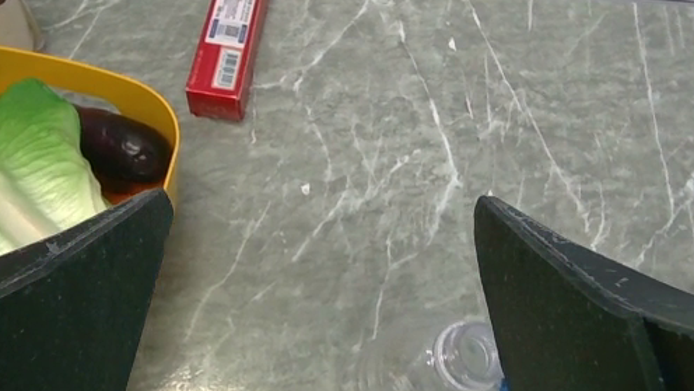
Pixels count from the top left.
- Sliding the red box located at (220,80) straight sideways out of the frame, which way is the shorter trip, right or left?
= left
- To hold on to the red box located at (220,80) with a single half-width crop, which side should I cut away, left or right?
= right
